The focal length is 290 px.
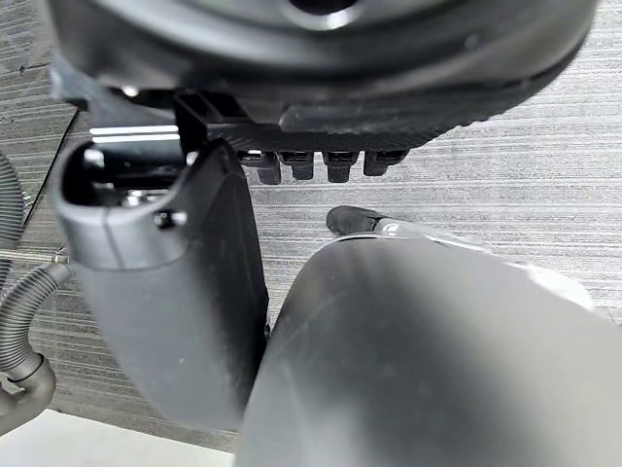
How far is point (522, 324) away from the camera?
0.287 feet

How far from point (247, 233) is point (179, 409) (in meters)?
0.043

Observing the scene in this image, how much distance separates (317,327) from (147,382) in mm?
40

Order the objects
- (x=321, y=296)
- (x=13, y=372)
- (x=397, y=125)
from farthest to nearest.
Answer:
1. (x=13, y=372)
2. (x=321, y=296)
3. (x=397, y=125)

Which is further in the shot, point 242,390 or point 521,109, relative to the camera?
point 521,109

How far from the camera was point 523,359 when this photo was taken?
72 millimetres

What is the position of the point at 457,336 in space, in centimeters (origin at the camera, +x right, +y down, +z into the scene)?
(3.7, 2.6, 7.6)

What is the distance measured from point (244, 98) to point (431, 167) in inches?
25.24

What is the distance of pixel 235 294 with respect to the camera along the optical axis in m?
0.064

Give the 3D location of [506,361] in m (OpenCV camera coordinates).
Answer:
(0.046, 0.030, 0.070)

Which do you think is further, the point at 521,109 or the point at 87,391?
the point at 87,391

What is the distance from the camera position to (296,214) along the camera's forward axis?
0.686m

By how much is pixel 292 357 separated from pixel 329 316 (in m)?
0.015

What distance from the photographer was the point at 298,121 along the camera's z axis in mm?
59

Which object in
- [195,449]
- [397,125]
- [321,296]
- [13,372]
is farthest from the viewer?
[195,449]

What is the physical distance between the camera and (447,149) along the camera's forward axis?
61.8 centimetres

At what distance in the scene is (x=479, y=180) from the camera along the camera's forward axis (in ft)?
1.997

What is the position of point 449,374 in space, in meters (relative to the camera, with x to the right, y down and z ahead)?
(0.029, 0.030, 0.065)

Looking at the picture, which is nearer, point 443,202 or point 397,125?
point 397,125

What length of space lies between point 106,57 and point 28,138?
1113 mm

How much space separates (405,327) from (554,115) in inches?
28.64

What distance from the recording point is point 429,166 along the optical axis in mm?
626

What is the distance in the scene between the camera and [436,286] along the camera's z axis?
95 millimetres
